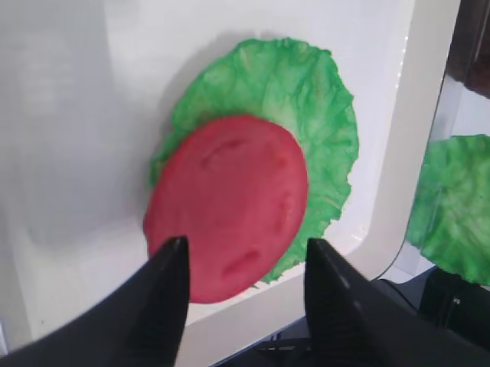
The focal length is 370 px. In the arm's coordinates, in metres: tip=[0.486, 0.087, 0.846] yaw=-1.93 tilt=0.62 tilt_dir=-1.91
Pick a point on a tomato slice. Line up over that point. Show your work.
Tomato slice: at (230, 206)
Going straight down, the gripper lands at: (206, 220)
Gap right in the picture ≈ 0.009 m
Gap up in the picture ≈ 0.004 m
Picture right, in the arm's axes = (cos(yaw), sin(yaw)) = (cos(-1.93), sin(-1.93)) = (-0.352, -0.936)
Picture up, in the arm's axes = (-sin(yaw), cos(yaw)) = (0.936, -0.352)
Move = gap right × picture right + gap up × picture up = 0.009 × (-0.352, -0.936) + 0.004 × (0.936, -0.352) = (0.001, -0.010) m
Target = tip + move = (0.486, 0.087) + (0.001, -0.010) = (0.487, 0.077) m
Length of the move = √(0.001² + (-0.010)²) = 0.010 m
Lined up before moving (within 0.02 m)? 0.010 < 0.02, so yes
